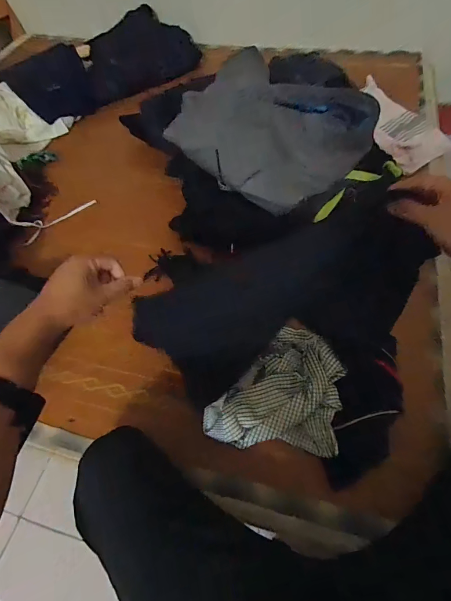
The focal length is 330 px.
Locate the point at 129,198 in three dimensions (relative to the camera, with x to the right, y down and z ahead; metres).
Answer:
(-0.318, -0.337, 1.105)

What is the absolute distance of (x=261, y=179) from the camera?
89.6 cm

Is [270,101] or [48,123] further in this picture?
[48,123]

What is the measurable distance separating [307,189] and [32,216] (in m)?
0.800

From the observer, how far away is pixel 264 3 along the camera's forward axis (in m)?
1.675

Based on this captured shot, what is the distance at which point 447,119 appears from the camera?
1534 millimetres

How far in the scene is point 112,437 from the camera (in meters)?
0.535

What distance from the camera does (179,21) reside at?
1.792 meters

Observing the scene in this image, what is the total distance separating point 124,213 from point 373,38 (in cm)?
145.7

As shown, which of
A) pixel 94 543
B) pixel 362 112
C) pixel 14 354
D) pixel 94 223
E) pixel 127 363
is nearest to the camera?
pixel 14 354

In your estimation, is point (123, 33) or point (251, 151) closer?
point (251, 151)

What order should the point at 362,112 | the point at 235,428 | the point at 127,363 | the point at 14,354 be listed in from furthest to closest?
1. the point at 362,112
2. the point at 127,363
3. the point at 235,428
4. the point at 14,354

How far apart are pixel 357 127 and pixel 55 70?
3.869 feet

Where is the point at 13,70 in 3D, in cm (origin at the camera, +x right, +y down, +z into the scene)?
(-80.7, -87.3, 126.6)

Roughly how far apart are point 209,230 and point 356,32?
1.434 metres

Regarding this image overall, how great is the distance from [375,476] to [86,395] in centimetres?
58.4

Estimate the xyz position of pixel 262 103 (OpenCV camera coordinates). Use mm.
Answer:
(95, -509, 859)

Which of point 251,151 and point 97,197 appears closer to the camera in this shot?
point 251,151

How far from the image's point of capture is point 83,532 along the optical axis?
52.0 cm

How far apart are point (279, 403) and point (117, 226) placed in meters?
0.758

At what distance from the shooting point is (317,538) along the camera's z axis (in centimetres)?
53.5

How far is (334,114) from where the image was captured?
87.1 centimetres

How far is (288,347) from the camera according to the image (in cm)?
67.9
